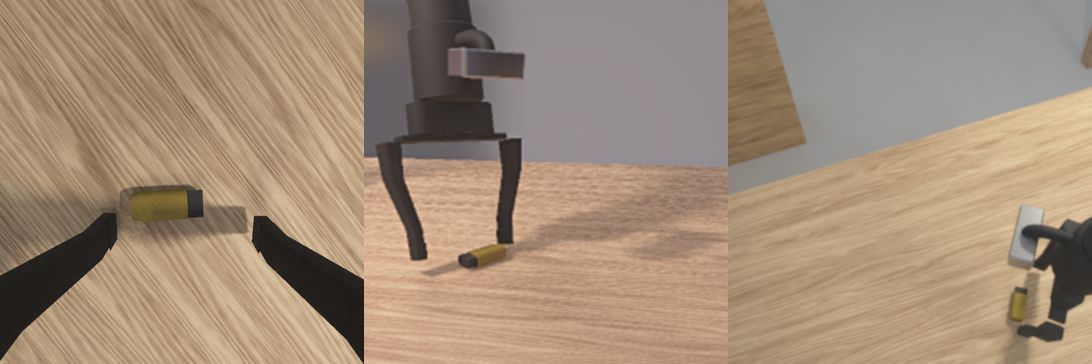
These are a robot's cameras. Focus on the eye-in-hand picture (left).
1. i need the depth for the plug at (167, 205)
approx. 155 millimeters
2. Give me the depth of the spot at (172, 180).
approx. 169 millimeters
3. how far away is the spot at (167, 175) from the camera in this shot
approx. 169 millimeters
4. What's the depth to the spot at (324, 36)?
approx. 175 millimeters
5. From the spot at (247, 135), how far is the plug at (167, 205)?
approx. 73 millimeters
